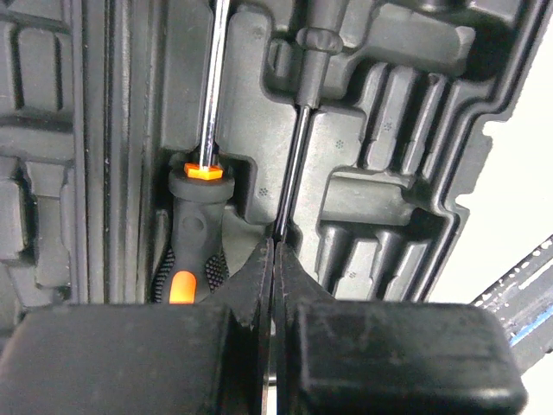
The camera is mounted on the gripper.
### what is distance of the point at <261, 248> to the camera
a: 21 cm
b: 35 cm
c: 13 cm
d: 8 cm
c: 13 cm

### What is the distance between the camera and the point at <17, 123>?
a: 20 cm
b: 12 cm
b: 12 cm

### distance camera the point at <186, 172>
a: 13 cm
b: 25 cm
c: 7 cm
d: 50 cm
a: 13 cm

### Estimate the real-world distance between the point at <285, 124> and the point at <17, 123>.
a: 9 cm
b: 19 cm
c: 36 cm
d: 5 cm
a: 9 cm

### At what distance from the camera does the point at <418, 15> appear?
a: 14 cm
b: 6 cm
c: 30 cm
a: 14 cm

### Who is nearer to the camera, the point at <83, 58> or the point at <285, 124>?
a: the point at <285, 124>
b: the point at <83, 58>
b: the point at <83, 58>

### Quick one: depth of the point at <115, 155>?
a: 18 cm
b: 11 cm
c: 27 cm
b: 11 cm

